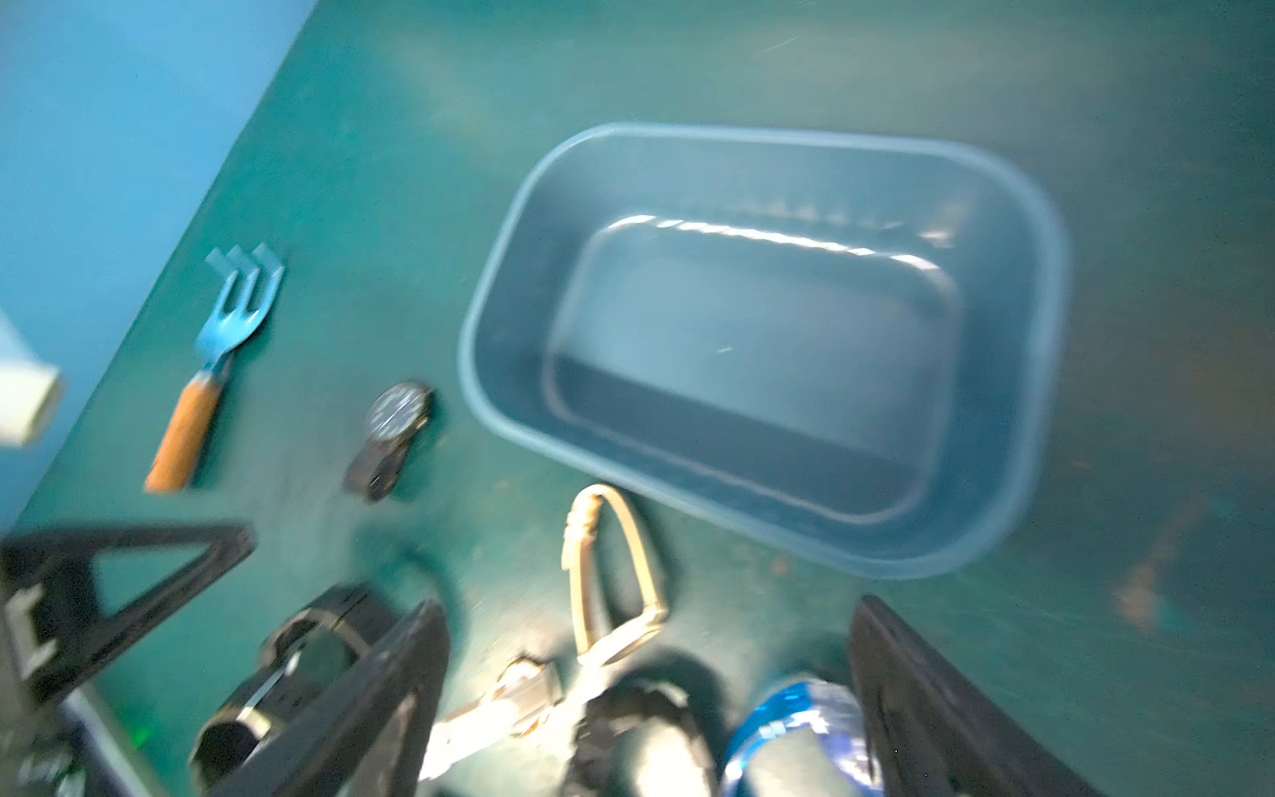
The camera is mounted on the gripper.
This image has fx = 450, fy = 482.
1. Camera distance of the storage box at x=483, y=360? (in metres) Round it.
0.24 m
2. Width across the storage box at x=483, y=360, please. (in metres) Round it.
0.17 m
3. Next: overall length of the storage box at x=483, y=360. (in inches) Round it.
10 in
